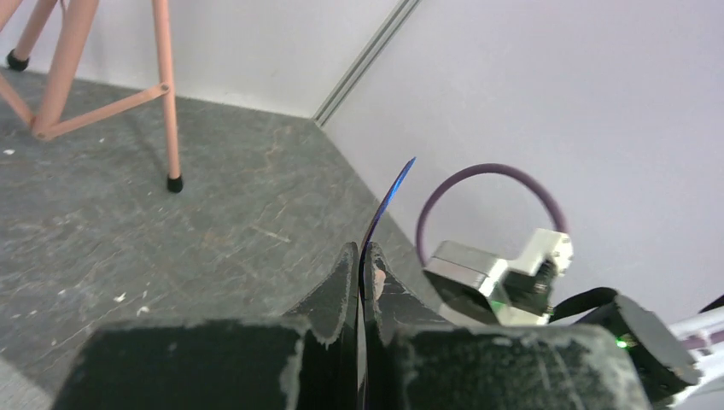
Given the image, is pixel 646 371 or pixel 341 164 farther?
pixel 341 164

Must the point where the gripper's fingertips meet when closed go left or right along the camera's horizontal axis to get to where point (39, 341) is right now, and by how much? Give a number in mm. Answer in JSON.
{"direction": "left", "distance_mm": 268}

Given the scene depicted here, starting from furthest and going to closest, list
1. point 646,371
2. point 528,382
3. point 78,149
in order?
point 78,149
point 646,371
point 528,382

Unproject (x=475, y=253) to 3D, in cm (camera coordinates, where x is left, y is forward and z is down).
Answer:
(-5.6, 19.2, 2.5)

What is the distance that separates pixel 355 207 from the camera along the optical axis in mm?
794

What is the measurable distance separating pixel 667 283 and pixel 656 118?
11.40 inches

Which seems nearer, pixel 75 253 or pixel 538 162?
pixel 75 253

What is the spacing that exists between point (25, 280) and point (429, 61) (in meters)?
0.788

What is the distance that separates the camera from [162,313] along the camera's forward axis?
38.0 cm

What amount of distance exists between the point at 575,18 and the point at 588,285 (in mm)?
508

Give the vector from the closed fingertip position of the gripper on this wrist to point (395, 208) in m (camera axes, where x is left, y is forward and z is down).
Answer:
(-0.071, 0.760, -0.012)

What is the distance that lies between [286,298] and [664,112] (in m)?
0.695

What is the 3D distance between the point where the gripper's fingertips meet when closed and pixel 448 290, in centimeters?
7.3

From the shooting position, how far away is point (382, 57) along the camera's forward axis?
0.901 metres

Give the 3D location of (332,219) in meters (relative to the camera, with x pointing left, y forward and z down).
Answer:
(0.067, 0.709, 0.025)

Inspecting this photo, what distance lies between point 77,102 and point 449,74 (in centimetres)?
67.8

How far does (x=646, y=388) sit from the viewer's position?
0.200 meters

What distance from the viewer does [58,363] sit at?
11.78 inches

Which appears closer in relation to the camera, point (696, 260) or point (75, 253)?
point (75, 253)

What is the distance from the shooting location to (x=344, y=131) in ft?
3.196

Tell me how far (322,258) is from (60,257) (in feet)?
1.117

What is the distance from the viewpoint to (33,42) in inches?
17.12

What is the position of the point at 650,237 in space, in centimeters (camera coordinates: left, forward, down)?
(-50.4, 65.2, 5.7)

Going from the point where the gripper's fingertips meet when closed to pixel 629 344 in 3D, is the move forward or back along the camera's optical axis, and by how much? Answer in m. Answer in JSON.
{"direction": "forward", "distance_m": 0.051}

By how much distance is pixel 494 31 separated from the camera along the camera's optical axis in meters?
0.763

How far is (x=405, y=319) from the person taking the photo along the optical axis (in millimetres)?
77

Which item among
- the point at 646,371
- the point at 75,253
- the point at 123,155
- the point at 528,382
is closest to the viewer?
the point at 528,382
